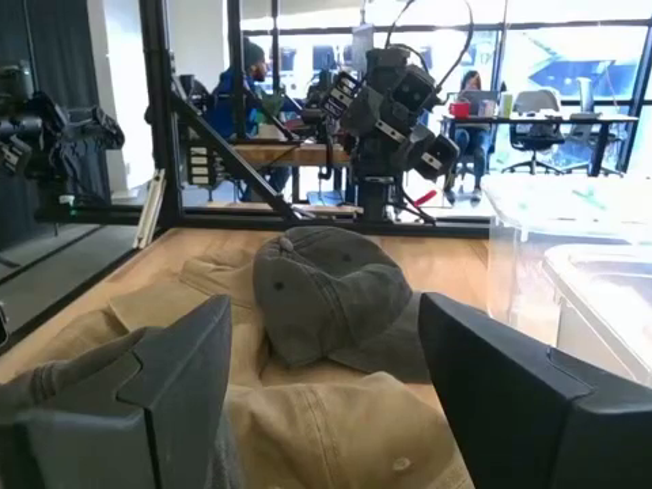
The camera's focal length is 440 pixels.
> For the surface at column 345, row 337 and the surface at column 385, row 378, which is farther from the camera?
surface at column 345, row 337
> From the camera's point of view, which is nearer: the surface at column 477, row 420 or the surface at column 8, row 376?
surface at column 477, row 420
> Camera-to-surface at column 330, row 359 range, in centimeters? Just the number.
40.5
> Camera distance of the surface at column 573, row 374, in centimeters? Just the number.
6.8
